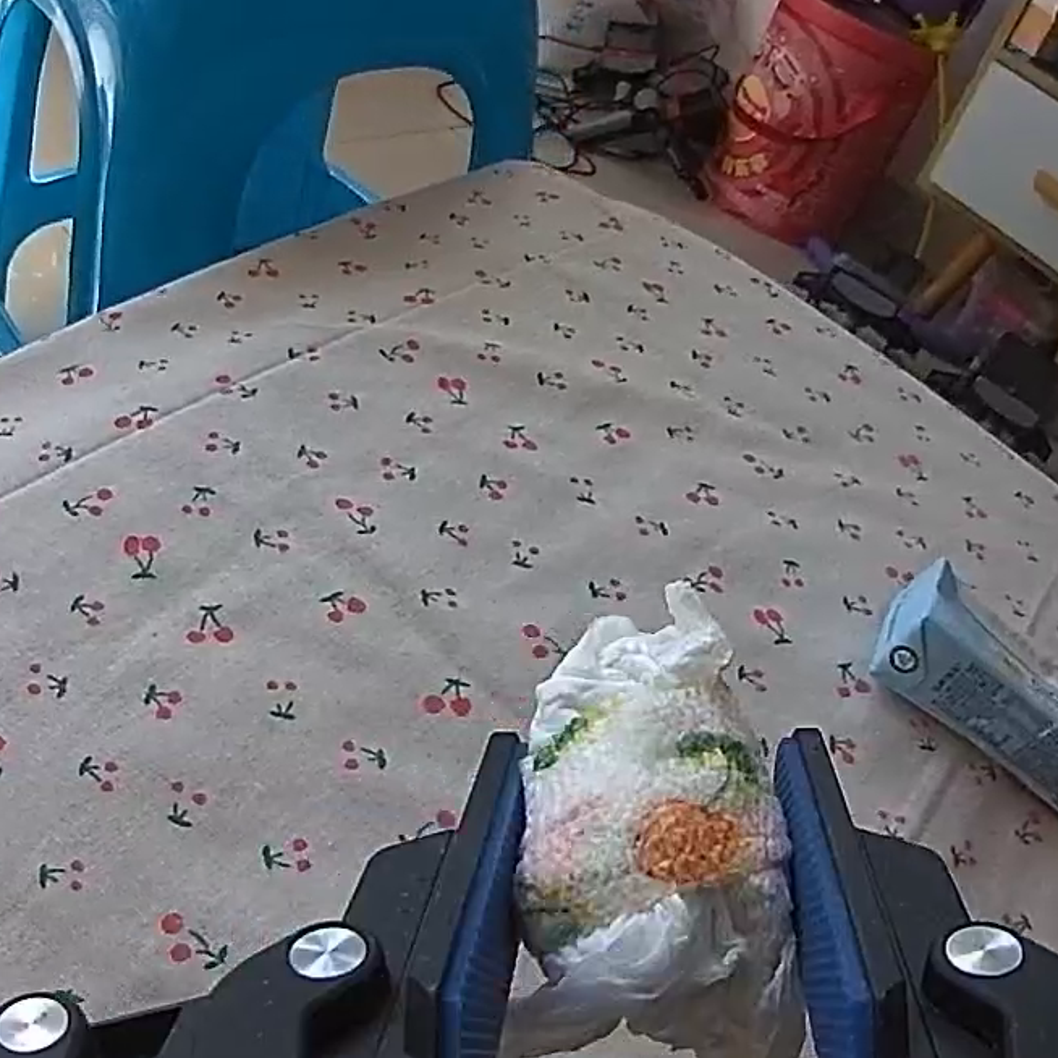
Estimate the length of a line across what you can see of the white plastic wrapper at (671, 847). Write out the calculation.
True span ≈ 2.7 cm
Edge pixels: (525, 837), (786, 856)
Apparent span = √((786 − 525)² + (856 − 837)²) = 262 px
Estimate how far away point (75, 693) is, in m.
0.25
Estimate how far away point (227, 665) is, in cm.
27.7
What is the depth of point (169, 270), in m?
0.47
